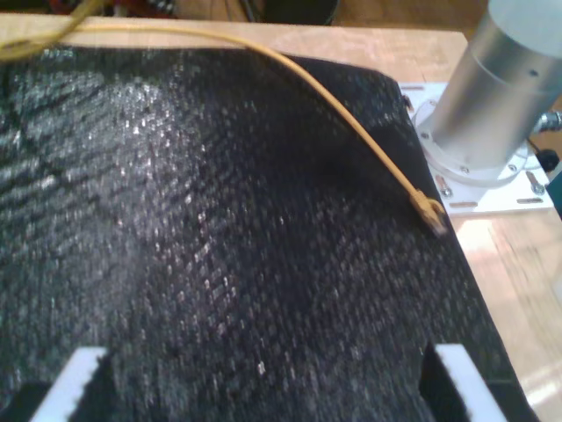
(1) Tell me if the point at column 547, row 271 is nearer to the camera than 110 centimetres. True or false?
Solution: true
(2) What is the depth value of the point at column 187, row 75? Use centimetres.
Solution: 48.3 centimetres
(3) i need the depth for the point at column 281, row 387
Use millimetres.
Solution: 335 millimetres
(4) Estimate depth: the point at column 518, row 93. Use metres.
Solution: 0.483 metres
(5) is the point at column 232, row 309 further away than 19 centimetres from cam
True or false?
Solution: true
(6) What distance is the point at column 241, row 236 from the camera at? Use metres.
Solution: 0.397 metres
